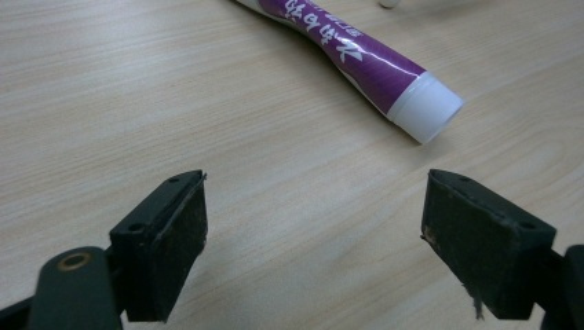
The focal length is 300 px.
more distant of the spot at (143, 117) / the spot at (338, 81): the spot at (338, 81)
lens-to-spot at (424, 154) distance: 153 millimetres
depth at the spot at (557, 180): 155 millimetres
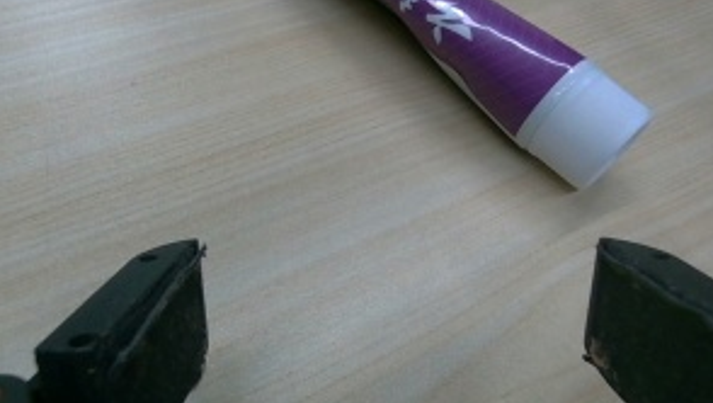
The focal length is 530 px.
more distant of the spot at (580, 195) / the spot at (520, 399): the spot at (580, 195)
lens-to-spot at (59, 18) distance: 168 millimetres
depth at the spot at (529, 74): 145 millimetres
